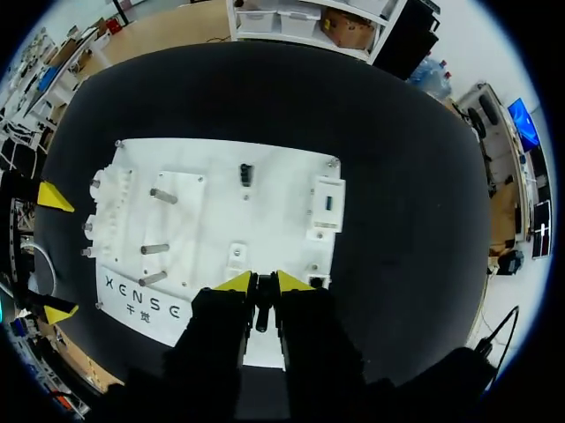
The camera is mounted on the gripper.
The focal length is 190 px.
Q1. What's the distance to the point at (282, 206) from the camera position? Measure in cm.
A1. I'd say 18.0 centimeters.

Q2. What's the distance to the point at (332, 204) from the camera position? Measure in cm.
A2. I'd say 16.0 centimeters.

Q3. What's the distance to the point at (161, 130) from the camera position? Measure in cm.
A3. I'd say 19.7 centimeters.

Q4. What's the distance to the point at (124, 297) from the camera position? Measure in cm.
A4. I'd say 15.7 centimeters.

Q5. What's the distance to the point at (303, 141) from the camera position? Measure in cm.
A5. I'd say 19.7 centimeters.

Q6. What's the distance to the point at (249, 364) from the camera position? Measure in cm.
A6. I'd say 15.5 centimeters.

